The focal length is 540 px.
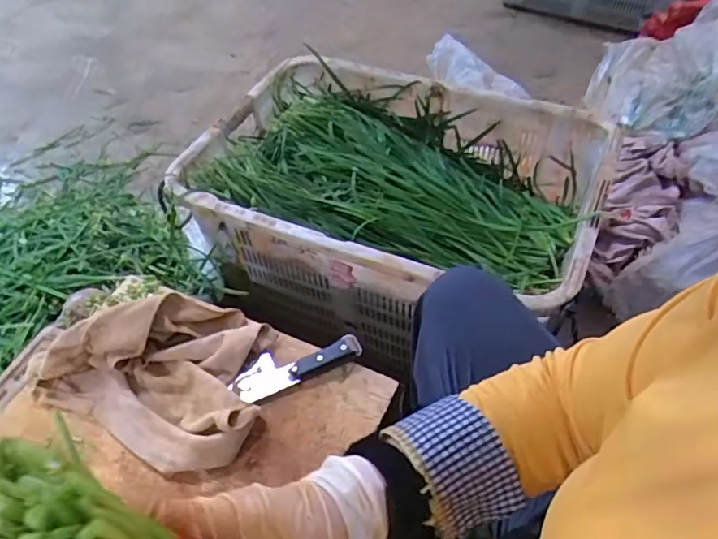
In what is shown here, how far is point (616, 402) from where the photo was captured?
12.76 inches

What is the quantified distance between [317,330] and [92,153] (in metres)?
0.89

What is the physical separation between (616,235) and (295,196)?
0.72 meters

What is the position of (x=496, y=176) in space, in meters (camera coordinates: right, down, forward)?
(0.281, -0.190, 1.109)

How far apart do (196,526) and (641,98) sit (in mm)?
1437

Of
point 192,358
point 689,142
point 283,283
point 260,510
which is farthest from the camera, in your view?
point 689,142

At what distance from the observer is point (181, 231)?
1035mm

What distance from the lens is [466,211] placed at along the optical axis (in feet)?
3.22

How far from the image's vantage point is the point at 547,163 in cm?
109.2

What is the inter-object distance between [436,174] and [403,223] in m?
0.17

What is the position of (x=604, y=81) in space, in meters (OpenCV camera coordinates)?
(0.676, -0.518, 1.496)

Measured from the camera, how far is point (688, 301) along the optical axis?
294 mm

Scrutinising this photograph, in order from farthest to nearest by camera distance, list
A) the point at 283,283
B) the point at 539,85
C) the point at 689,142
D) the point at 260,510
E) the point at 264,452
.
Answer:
the point at 539,85
the point at 689,142
the point at 283,283
the point at 264,452
the point at 260,510

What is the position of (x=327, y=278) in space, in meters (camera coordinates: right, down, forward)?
(-0.051, 0.015, 0.887)

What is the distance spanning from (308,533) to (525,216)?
2.752 feet

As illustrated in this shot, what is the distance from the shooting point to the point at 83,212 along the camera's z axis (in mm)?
1028

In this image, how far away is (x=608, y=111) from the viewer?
138.7cm

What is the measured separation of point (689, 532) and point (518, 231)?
788mm

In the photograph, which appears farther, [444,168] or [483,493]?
[444,168]

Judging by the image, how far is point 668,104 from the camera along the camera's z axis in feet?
4.28

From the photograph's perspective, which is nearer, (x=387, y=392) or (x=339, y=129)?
(x=387, y=392)

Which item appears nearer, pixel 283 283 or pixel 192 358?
pixel 192 358

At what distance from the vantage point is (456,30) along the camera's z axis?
2.38 m
